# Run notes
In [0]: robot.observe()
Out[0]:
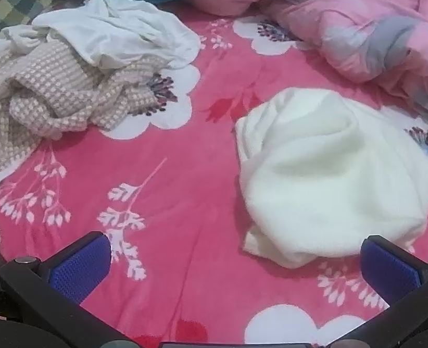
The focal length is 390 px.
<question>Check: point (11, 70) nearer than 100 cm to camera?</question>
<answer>Yes.</answer>
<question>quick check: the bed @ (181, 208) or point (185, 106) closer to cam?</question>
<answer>The bed @ (181, 208) is in front.</answer>
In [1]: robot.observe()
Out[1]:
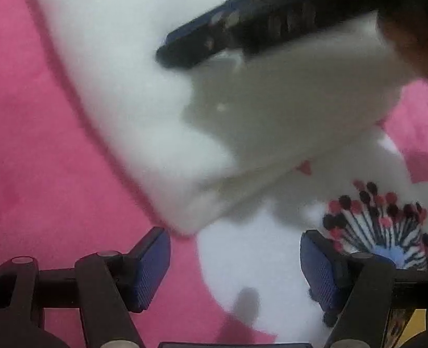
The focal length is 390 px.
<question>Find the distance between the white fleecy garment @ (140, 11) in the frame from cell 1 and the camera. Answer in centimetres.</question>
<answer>Around 20.5 cm.</answer>
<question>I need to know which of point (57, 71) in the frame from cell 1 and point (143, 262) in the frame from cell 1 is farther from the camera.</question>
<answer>Point (57, 71) in the frame from cell 1, it's more distant.</answer>
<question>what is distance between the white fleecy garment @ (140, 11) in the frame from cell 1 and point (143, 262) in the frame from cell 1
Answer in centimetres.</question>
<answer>roughly 14.9 cm</answer>
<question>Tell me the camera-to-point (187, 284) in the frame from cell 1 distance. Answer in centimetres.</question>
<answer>I'd say 19.8 cm.</answer>
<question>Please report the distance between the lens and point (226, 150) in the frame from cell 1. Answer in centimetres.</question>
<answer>Depth: 20.2 cm.</answer>
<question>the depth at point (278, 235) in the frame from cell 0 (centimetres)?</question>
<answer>Its depth is about 52.0 cm.</answer>
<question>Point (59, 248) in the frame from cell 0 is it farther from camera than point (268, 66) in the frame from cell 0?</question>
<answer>No.</answer>
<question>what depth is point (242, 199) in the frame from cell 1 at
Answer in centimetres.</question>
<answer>The camera is 22.2 cm from point (242, 199) in the frame from cell 1.</answer>
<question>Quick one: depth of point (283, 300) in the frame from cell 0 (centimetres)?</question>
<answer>Around 53.7 cm.</answer>
